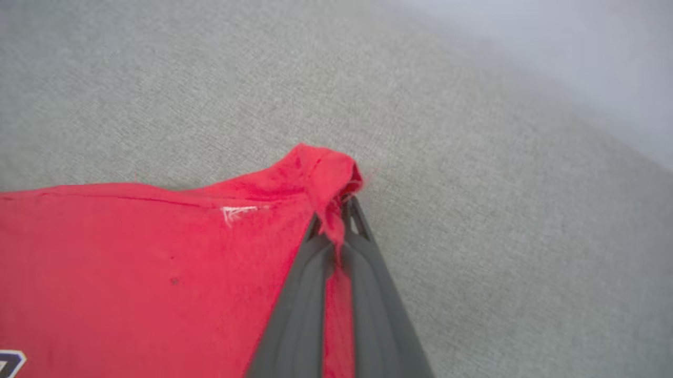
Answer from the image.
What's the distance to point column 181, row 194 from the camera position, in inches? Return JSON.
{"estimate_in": 6.4}
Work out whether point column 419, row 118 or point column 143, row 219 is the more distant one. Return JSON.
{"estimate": "point column 419, row 118"}
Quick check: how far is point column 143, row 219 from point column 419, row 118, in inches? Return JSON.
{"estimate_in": 8.0}
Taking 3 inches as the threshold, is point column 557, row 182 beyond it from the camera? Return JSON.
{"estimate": true}
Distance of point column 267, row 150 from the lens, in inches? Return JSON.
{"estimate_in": 7.2}
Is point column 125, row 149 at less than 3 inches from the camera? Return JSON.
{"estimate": false}
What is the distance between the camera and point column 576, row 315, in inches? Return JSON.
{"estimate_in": 6.6}
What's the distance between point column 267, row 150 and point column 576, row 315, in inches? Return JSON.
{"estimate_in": 9.6}
